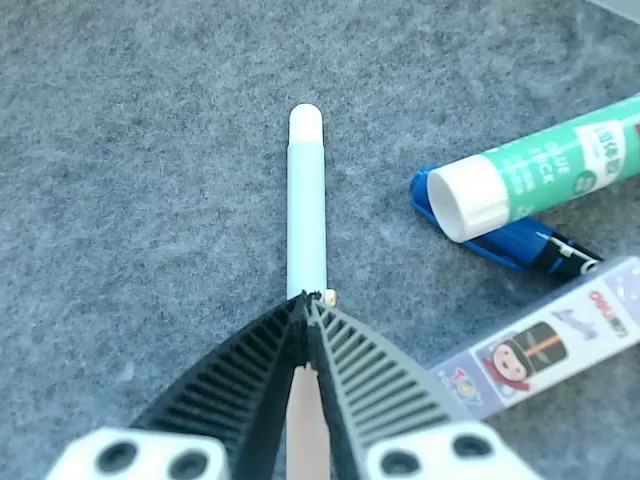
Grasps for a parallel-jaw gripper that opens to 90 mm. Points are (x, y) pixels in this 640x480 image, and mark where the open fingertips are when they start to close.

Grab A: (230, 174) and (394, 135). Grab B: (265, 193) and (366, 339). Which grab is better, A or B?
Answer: A

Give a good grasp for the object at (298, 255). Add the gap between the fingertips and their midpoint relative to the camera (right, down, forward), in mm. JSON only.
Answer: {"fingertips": [[260, 211], [362, 196]], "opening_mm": 34, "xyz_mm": [-3, -12, 146]}

